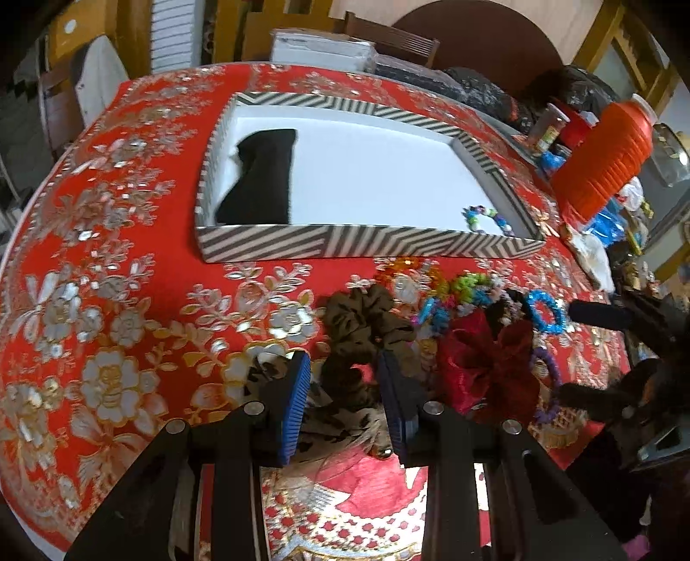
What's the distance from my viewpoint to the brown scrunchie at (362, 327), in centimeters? 14.7 cm
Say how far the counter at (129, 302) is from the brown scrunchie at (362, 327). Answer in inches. 6.1 in
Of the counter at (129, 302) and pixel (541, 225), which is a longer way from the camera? pixel (541, 225)
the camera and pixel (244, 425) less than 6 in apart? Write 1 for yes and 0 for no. 1
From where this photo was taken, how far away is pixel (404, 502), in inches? 4.7 in
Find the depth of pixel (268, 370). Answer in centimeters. 14.2 cm
